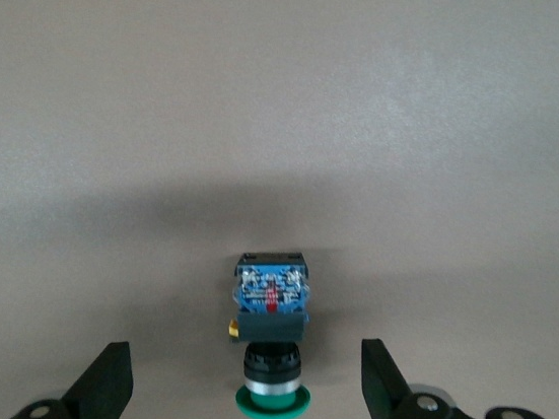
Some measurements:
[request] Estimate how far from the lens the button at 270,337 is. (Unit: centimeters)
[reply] 18.7
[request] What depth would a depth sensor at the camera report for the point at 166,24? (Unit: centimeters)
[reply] 20.0
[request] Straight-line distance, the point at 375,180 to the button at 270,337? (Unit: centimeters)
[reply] 9.4
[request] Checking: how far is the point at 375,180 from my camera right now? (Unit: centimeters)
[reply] 20.3
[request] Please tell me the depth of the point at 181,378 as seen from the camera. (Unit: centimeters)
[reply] 22.2
